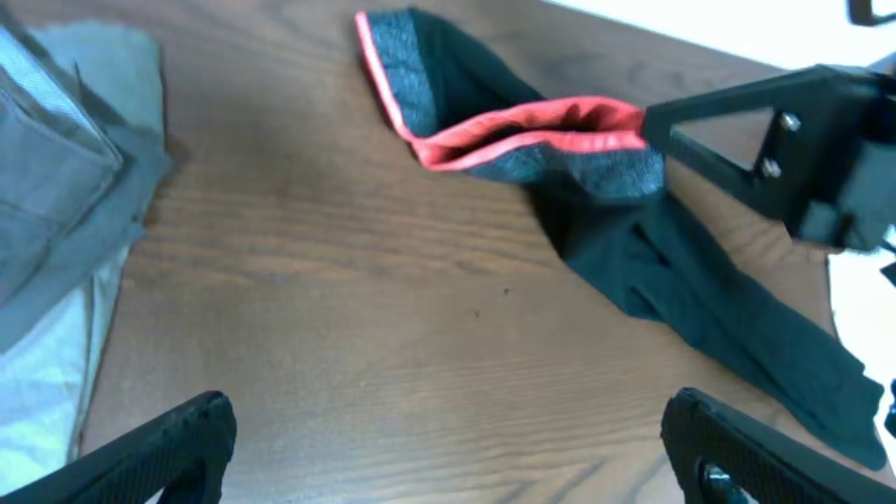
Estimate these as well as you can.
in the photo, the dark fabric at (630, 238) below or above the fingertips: Above.
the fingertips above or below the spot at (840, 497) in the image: Above.
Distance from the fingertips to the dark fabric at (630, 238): 44.8 centimeters.
